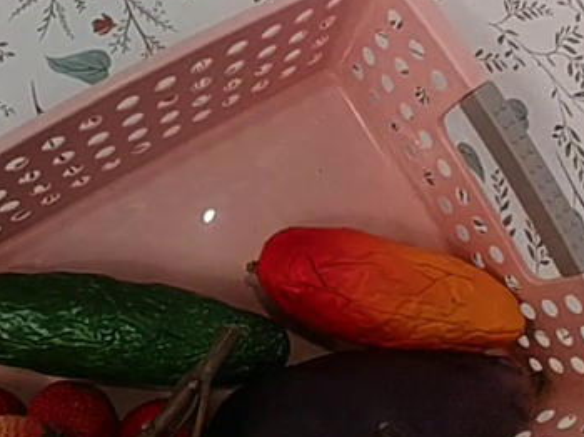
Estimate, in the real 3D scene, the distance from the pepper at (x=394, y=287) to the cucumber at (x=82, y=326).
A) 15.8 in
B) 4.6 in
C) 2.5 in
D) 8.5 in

B) 4.6 in

